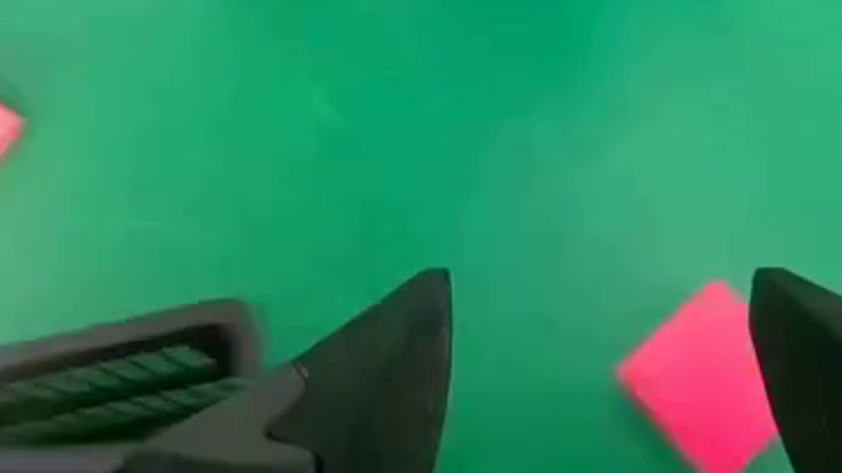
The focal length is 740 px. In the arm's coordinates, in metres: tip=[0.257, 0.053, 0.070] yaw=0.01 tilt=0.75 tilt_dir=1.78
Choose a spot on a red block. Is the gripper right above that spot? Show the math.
Red block: at (701, 382)
Spot straight below the gripper: (630, 356)
Gap right in the picture ≈ 0.015 m
Gap up in the picture ≈ -0.008 m
Picture right, in the arm's axes = (cos(yaw), sin(yaw)) = (cos(0.01), sin(0.01)) = (1.000, 0.010)
Picture up, in the arm's axes = (-sin(yaw), cos(yaw)) = (-0.010, 1.000)
Move = gap right × picture right + gap up × picture up = 0.015 × (1.000, 0.010) + (-0.008) × (-0.010, 1.000) = (0.015, -0.008) m
New position = tip + move = (0.257, 0.053) + (0.015, -0.008) = (0.272, 0.045) m
Distance to move = √(0.015² + (-0.008)²) = 0.017 m
Lined up (within 0.02 m)? 0.017 < 0.02, so yes
